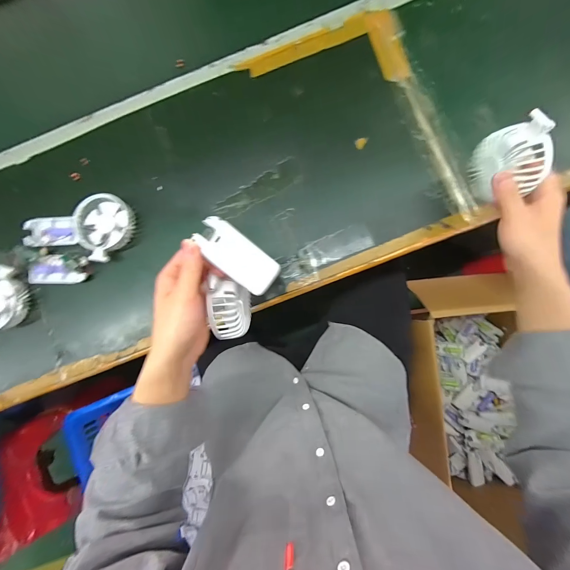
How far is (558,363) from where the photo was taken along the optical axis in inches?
11.46

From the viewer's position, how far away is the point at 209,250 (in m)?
0.272

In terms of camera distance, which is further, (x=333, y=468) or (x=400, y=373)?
(x=400, y=373)

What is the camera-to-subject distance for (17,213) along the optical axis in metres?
0.515

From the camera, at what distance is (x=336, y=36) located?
0.443 meters

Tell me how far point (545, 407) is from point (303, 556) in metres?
0.309

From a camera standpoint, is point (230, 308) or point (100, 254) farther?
point (100, 254)

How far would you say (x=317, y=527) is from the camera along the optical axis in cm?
27.8

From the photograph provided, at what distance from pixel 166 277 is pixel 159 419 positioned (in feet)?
0.486

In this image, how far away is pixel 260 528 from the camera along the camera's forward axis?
0.947 ft

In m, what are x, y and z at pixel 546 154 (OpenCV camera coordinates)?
(0.289, -0.143, 0.289)

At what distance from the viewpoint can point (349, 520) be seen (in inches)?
10.90

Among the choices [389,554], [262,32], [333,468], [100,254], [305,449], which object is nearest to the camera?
[389,554]

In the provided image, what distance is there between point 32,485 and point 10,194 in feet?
2.533

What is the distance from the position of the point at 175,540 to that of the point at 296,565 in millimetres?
136

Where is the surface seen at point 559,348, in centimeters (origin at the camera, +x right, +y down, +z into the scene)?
(30.3, 7.0, 28.9)

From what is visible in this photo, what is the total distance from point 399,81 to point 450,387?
0.862 metres

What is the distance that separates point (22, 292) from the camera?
0.440 meters

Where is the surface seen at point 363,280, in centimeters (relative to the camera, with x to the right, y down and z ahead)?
(18.8, -1.1, 62.4)

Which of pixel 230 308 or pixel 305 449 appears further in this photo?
pixel 305 449

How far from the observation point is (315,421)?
414 mm

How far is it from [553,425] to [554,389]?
4.0 cm

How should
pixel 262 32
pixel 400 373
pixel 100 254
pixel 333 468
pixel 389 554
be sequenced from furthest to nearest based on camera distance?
pixel 262 32 → pixel 400 373 → pixel 100 254 → pixel 333 468 → pixel 389 554
